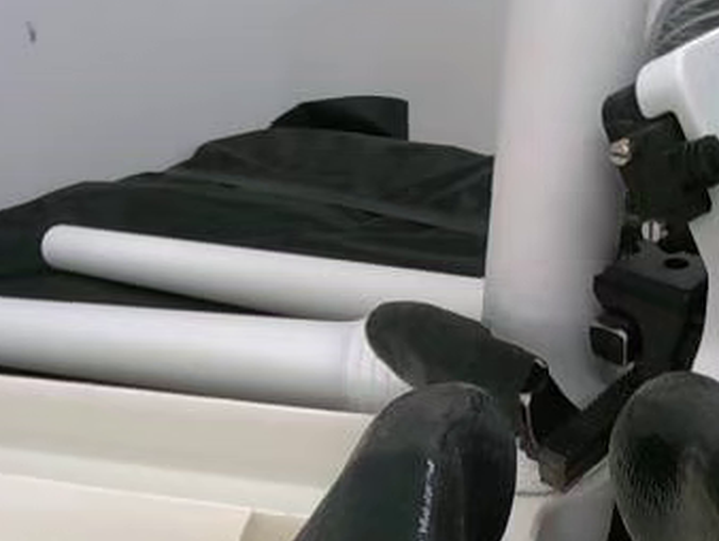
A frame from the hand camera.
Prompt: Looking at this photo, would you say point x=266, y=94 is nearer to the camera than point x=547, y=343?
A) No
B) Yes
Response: A)

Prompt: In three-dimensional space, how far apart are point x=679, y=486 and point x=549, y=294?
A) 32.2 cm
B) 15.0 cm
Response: B)

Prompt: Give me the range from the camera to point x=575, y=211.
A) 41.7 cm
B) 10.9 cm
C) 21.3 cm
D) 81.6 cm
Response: C)

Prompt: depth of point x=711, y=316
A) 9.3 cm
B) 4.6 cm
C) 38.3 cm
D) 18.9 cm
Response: D)

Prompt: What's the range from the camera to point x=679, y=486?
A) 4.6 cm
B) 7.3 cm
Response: B)

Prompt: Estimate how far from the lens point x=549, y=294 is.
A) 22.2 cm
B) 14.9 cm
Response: A)

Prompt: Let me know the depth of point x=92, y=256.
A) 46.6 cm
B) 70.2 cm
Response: A)

